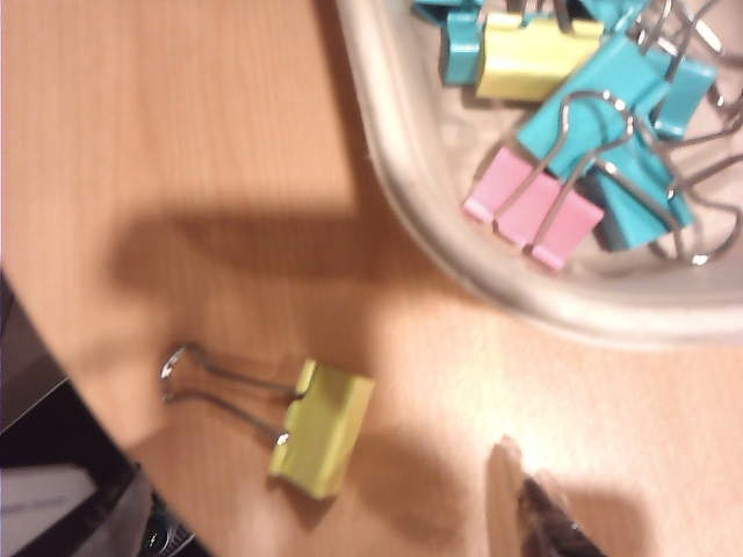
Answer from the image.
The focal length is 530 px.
- how far left-right is the stray yellow clip at pixel (326, 417) relative to the hand
- Left 3mm
- Is the stray yellow clip at pixel (326, 417) beyond where the jaws end up after a 8.6mm advance along their pointing direction?
Options: Yes | No
- Yes
